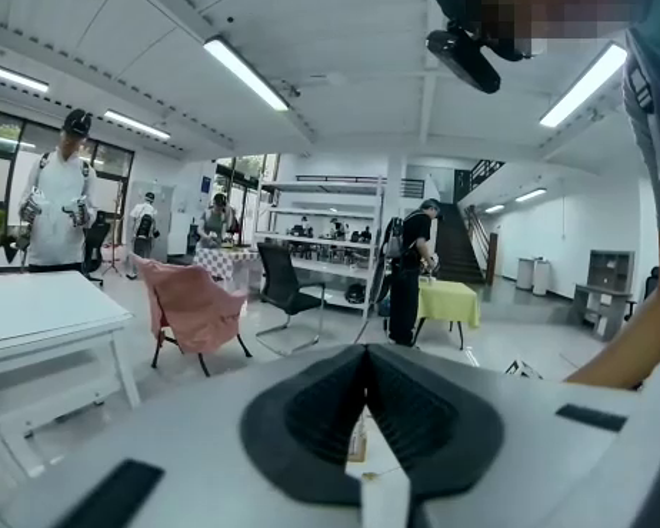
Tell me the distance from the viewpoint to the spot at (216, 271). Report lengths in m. 2.39 meters.
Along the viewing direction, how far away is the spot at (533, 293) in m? 3.25 meters.
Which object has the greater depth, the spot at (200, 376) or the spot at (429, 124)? The spot at (429, 124).
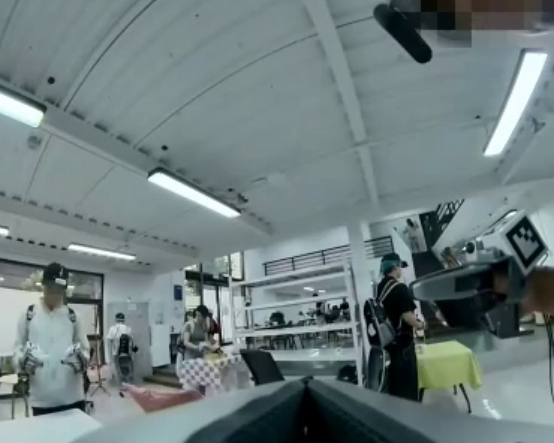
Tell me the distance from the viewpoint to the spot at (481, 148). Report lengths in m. 2.09 meters.
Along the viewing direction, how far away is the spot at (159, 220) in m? 3.26 meters.
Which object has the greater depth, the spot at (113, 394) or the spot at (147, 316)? The spot at (147, 316).
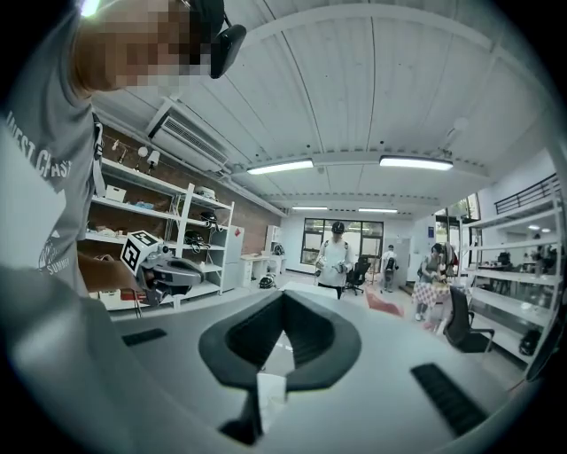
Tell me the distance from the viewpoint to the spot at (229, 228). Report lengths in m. 2.47 meters.
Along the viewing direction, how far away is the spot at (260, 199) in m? 3.87 meters.
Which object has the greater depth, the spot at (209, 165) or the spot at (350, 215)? The spot at (350, 215).
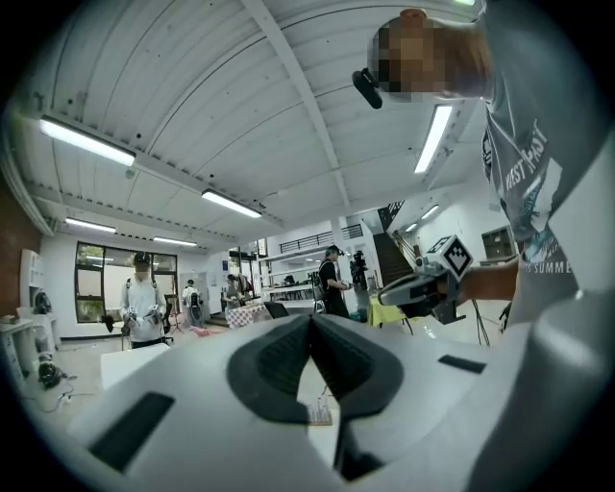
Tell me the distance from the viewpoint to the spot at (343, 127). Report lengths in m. 1.37 meters.
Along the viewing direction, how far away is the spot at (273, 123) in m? 1.22 meters.
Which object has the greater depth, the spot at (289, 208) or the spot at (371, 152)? The spot at (289, 208).
